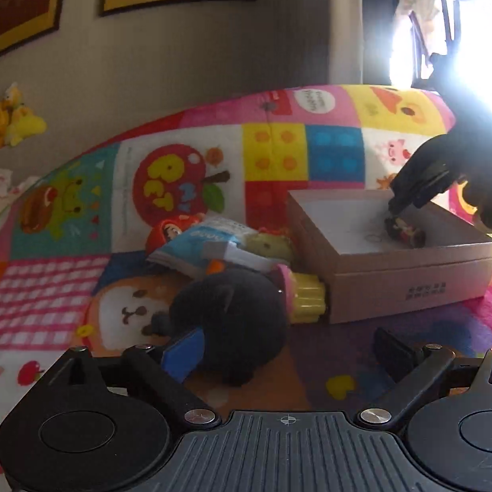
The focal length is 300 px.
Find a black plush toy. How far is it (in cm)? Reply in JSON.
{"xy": [238, 308], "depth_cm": 17.8}
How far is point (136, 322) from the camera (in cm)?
25.3
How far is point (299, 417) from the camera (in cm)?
6.1
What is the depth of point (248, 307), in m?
0.180
